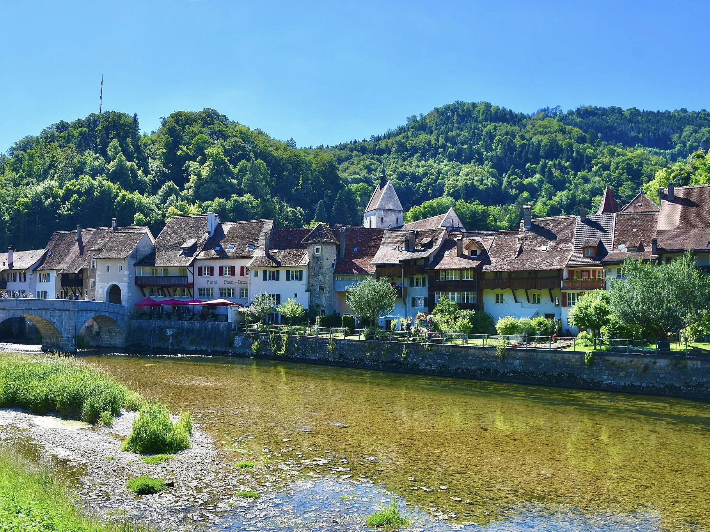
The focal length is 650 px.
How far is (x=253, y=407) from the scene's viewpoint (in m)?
29.1

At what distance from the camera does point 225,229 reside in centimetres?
6863

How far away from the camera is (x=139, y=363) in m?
46.2

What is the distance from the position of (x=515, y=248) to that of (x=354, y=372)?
18.0 meters

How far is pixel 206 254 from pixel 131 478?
47.8 meters

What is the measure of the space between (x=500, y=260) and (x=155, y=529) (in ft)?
134

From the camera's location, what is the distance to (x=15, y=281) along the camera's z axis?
73.1m

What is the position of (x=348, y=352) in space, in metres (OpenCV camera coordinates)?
(-0.46, 6.14, 46.16)

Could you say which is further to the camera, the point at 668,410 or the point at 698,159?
the point at 698,159

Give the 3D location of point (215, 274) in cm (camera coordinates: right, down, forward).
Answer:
(-1374, 81, 6401)

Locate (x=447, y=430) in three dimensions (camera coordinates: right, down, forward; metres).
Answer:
(3.60, 6.43, 25.56)

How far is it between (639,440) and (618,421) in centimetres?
347

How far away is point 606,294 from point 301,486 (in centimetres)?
2750

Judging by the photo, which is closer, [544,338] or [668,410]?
[668,410]

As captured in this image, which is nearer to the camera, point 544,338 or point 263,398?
point 263,398

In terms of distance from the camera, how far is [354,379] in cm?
4001

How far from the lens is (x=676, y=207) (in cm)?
4702

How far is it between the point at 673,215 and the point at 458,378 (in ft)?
66.0

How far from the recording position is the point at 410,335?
44.1 m

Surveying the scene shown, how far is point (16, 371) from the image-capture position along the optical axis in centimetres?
3001

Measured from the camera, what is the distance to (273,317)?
190ft

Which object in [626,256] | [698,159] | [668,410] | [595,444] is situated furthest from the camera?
[698,159]

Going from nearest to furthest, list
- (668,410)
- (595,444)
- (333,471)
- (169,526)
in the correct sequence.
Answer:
(169,526) → (333,471) → (595,444) → (668,410)
